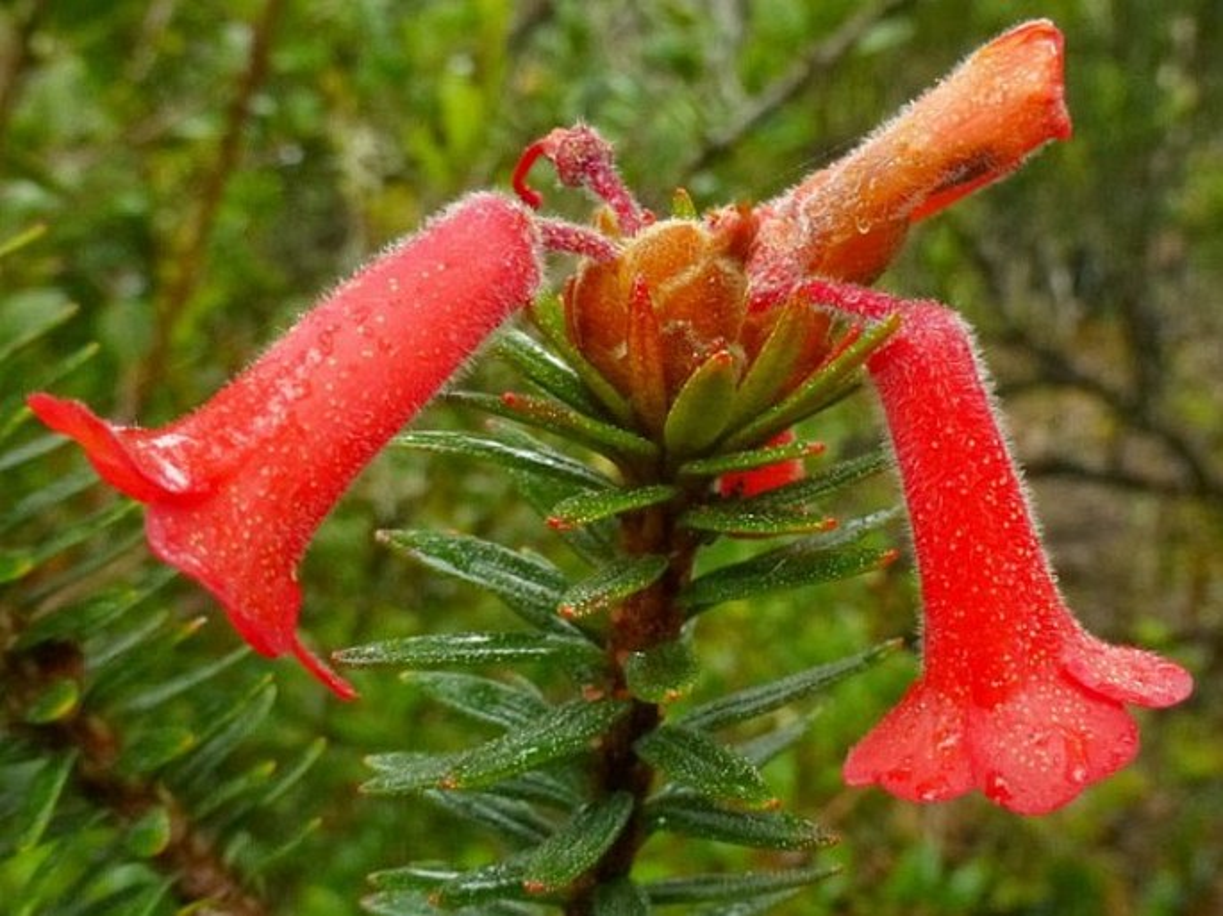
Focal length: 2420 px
By my estimate, the hairy flower tube at 988,600 is 11.3 cm from the camera.
By my estimate, the narrow green leaf at 470,650 is 11.7 cm from the camera.
By my estimate, the point at 1025,740 is 11.1 cm from the camera.
